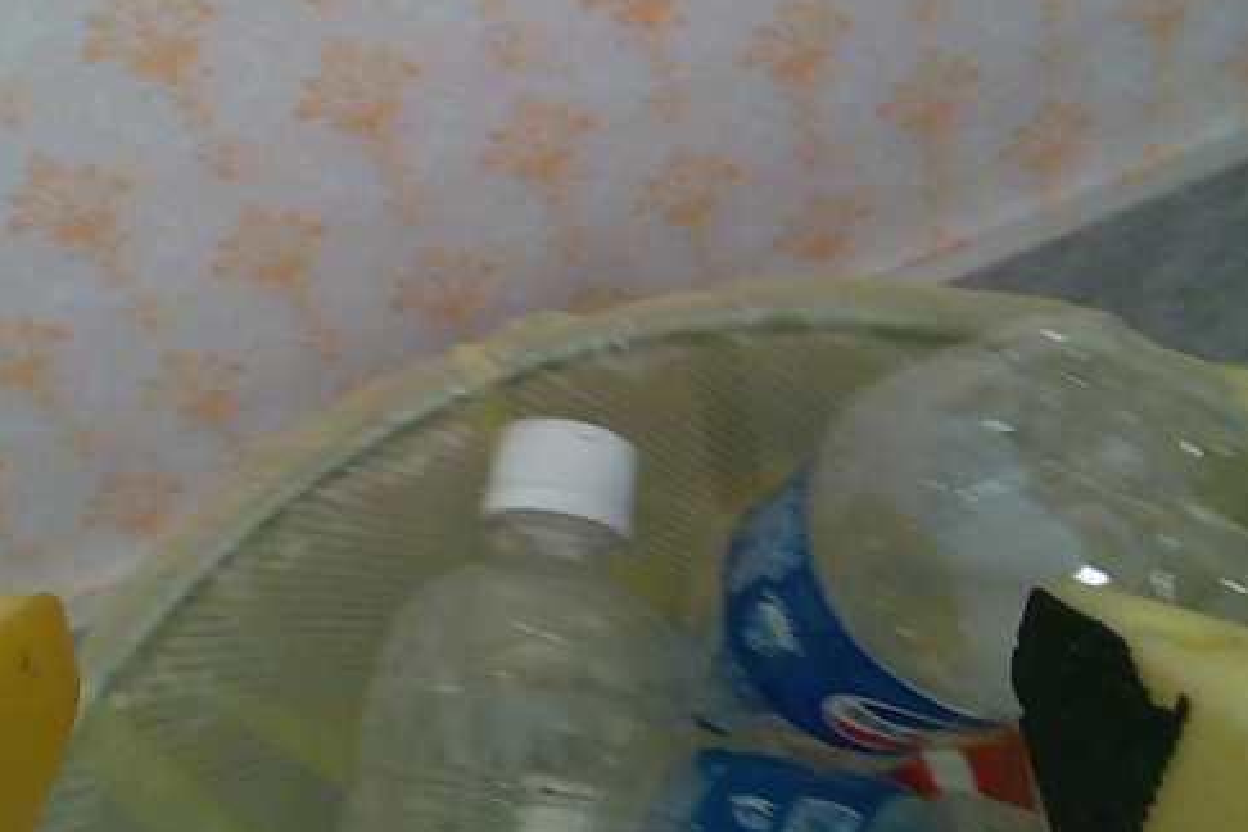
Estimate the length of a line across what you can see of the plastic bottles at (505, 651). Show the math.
Actual size ≈ 5.8 cm
Edge pixels: (384, 646), (689, 660)
Size in pixels = sqrt((689 - 384)^2 + (660 - 646)^2) = 305 px
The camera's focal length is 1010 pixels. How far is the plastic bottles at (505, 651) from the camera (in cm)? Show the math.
Depth = focal length * actual size / size in pixels = 1010 * 5.8 / 305 = 19.2 cm
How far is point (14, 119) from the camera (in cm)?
43.7
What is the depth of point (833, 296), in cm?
20.4
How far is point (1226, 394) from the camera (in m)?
0.16
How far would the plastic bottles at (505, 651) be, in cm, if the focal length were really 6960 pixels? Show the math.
Depth = focal length * actual size / size in pixels = 6960 * 5.8 / 305 = 132.4 cm
